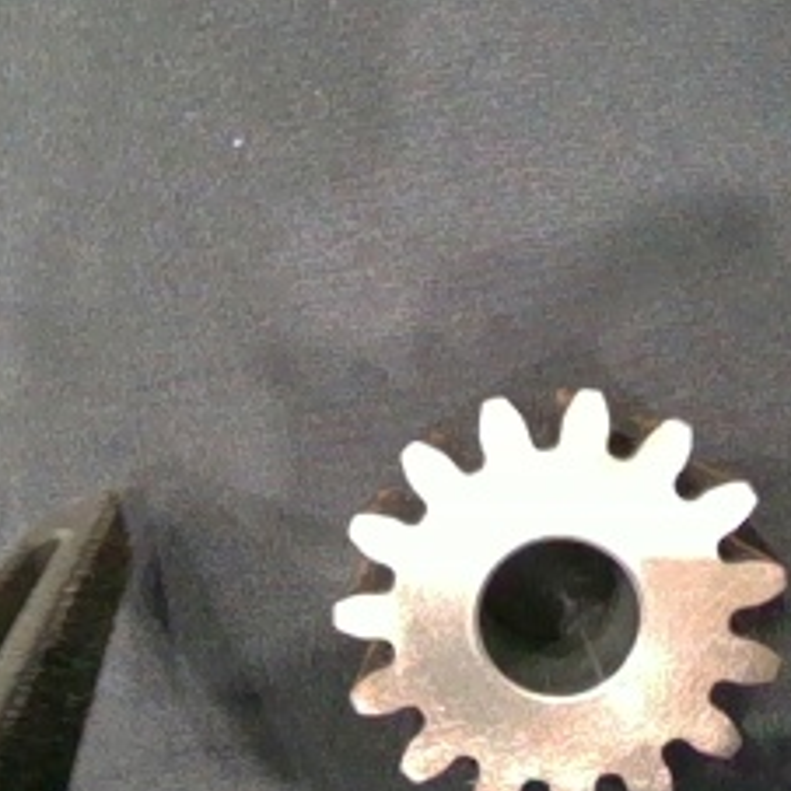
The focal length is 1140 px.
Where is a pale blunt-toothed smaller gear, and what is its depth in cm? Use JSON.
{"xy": [593, 498], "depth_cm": 10.7}
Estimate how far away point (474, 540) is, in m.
0.108
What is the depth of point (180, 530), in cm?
13.3
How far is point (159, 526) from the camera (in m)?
0.133
